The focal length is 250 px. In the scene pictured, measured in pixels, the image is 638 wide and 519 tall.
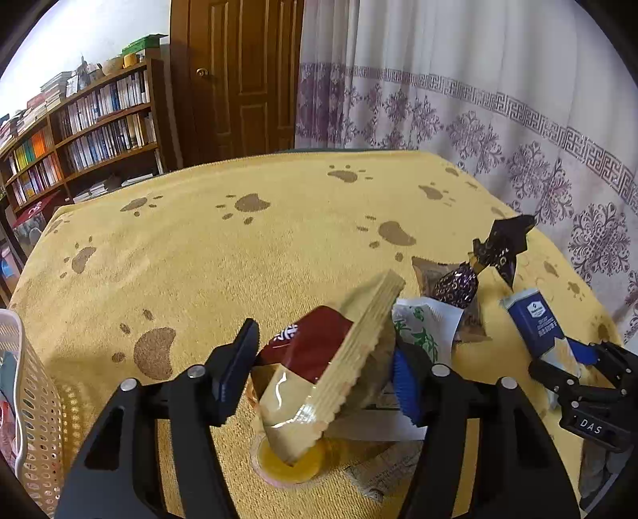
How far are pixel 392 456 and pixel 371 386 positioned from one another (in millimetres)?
56

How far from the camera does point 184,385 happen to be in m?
0.065

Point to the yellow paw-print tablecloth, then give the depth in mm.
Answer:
(239,260), 211 mm

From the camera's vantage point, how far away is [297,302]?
185 mm

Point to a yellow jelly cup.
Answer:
(287,463)

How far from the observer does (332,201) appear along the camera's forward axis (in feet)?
0.951

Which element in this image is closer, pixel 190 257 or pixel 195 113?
pixel 190 257

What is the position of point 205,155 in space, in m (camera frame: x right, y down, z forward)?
(-0.745, -0.712, 1.423)

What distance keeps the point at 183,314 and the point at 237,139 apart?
1.571 meters

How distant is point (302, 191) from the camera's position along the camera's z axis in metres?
0.301

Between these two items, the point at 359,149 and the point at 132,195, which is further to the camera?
the point at 359,149

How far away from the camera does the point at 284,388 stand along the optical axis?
8.3cm

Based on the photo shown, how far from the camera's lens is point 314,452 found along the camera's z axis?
0.305 ft

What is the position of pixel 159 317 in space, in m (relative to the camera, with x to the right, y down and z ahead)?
(-0.123, 0.044, 0.160)

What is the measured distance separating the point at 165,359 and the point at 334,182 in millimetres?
288

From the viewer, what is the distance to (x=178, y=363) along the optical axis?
0.138m

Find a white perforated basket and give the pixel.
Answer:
[32, 399]

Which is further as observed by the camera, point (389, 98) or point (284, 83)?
point (284, 83)

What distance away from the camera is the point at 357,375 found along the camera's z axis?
0.079m

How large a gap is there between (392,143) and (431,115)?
0.992 ft
